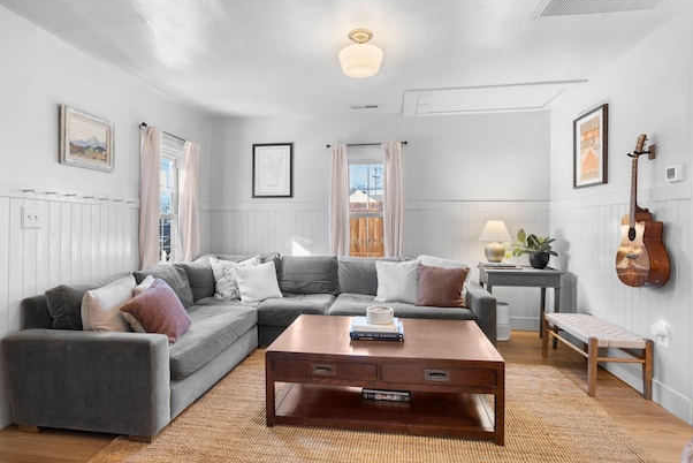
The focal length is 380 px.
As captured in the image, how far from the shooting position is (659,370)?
251 centimetres

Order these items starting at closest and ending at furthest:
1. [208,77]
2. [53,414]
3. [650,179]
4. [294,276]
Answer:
[53,414], [650,179], [208,77], [294,276]

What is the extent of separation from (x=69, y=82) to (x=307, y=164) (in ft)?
7.93

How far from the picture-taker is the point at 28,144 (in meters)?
2.32

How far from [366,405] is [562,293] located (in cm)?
273

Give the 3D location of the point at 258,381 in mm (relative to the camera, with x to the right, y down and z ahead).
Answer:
(-643, 1097, 2745)

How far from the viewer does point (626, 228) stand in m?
2.64

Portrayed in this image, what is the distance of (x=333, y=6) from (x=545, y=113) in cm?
305

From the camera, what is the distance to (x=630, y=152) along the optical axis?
2.79 meters

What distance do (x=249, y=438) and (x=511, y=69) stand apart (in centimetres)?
330

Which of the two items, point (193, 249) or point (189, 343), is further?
point (193, 249)

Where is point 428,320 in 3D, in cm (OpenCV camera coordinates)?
(61, 66, 281)

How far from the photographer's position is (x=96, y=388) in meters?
1.99

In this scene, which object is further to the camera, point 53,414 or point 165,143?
point 165,143

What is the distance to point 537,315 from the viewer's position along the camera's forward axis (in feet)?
13.9

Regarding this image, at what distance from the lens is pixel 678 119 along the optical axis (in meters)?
2.35

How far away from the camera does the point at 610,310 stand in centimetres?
305

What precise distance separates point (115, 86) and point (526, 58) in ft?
10.8

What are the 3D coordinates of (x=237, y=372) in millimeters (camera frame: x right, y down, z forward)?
(-846, 1096, 2920)

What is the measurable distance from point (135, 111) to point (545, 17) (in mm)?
3273

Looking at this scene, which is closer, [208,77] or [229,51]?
[229,51]

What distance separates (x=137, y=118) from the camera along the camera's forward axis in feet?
11.0

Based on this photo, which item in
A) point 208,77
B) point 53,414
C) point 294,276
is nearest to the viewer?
point 53,414
